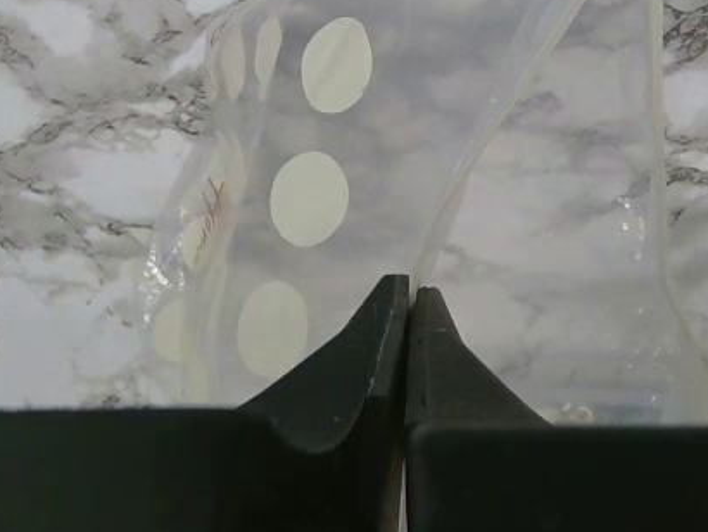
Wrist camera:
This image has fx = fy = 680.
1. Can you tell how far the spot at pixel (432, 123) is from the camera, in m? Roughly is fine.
Approximately 0.34 m
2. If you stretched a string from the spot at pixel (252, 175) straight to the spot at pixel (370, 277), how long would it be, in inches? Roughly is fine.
Approximately 3 in
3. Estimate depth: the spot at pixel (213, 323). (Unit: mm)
Approximately 377 mm
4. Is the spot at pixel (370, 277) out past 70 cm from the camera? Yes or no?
No
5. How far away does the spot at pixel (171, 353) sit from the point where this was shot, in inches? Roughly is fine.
Approximately 15 in
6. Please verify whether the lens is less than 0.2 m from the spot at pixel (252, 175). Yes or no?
No
